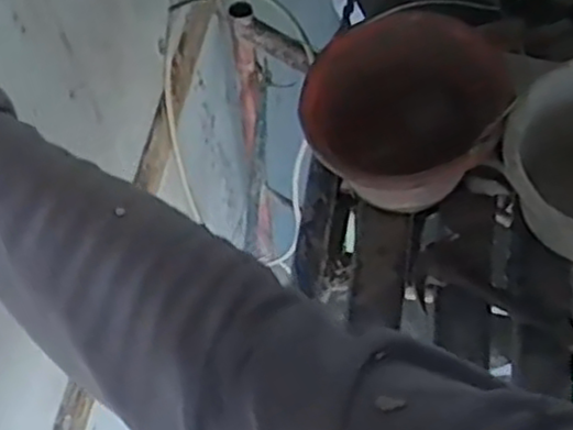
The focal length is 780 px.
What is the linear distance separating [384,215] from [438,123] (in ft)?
0.46

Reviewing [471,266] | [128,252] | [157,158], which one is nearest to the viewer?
[128,252]

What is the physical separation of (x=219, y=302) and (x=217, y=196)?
129.6 cm

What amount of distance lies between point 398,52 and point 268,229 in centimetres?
89.8

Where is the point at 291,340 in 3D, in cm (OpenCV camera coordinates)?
(0.2, 5.2, 32.2)

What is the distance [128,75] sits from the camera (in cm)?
105.2

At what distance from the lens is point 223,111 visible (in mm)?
1530

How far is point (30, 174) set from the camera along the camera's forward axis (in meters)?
0.36

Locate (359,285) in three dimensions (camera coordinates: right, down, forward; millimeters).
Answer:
(89, 87, 954)

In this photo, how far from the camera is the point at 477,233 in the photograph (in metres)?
1.00

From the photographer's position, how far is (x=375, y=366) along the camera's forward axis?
0.31 meters

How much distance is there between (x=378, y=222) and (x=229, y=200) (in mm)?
785

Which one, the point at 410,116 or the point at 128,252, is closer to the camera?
the point at 128,252

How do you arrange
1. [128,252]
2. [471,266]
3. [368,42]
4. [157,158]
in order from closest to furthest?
1. [128,252]
2. [368,42]
3. [471,266]
4. [157,158]

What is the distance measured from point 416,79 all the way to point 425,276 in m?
0.24

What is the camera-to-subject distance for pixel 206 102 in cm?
143.8

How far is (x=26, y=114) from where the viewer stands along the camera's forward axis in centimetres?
79.1

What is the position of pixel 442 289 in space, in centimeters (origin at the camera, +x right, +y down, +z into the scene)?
(18.7, 9.0, 92.9)

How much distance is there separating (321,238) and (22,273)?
2.159 ft

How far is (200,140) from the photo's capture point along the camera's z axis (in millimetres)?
1463

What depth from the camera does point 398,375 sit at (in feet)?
0.99

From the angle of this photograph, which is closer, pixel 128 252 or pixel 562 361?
pixel 128 252

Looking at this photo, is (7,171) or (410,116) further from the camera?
(410,116)
